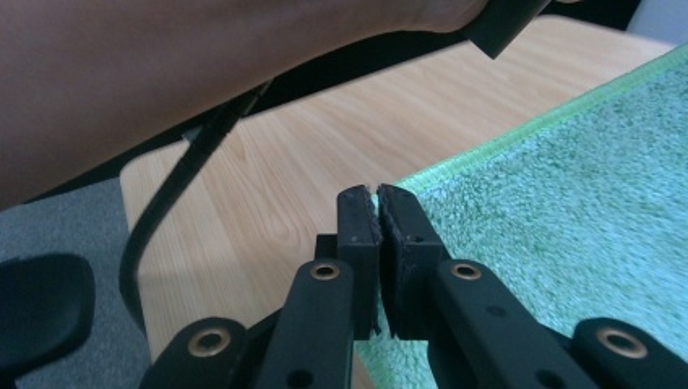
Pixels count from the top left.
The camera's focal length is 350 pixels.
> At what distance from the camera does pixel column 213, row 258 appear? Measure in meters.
Around 0.237 m
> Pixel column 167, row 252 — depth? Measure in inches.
Around 9.6 in
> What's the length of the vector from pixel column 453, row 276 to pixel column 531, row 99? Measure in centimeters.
Around 34.3 cm
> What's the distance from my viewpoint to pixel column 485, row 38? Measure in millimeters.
Around 141 mm
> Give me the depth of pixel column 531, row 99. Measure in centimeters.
Around 34.9 cm
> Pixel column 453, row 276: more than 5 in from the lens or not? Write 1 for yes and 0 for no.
0
